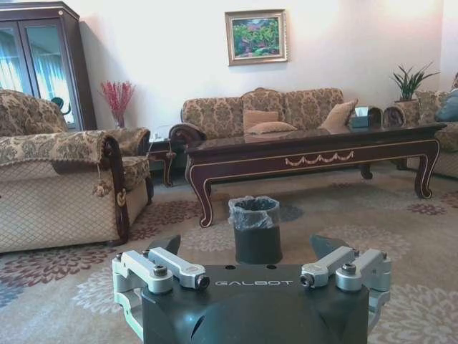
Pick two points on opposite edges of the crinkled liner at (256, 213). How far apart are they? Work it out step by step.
Actual size ~ 22.2 cm
Endpoints: (230, 213), (279, 213)
Apparent size = 279 - 230 = 49 px
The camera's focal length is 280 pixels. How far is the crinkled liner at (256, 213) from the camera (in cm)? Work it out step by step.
Depth = focal length * actual size / apparent size = 280 * 22.2 / 49 = 126.9 cm
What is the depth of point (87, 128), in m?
3.38
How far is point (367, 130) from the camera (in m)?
1.89
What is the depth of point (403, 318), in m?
0.88
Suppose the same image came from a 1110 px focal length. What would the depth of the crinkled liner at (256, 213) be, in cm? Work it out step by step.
Depth = focal length * actual size / apparent size = 1110 * 22.2 / 49 = 502.9 cm
